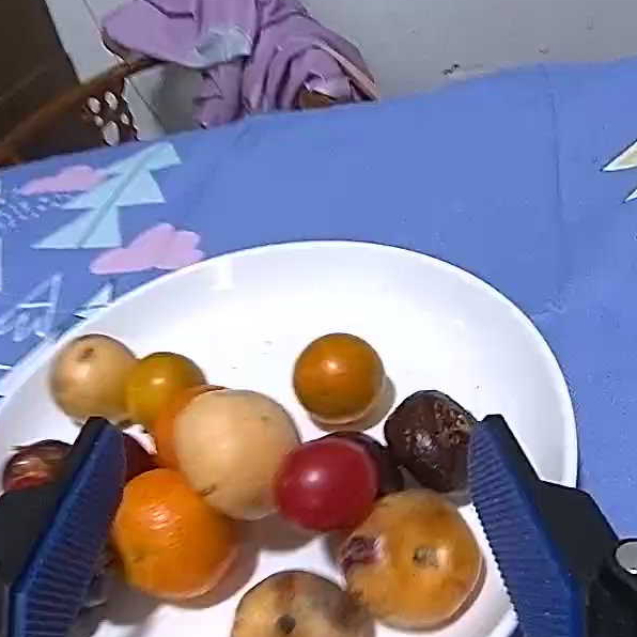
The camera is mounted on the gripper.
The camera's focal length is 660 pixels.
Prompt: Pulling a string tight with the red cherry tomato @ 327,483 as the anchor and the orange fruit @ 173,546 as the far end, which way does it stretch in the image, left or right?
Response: Left

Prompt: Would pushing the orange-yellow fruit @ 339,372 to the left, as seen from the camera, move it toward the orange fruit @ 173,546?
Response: Yes

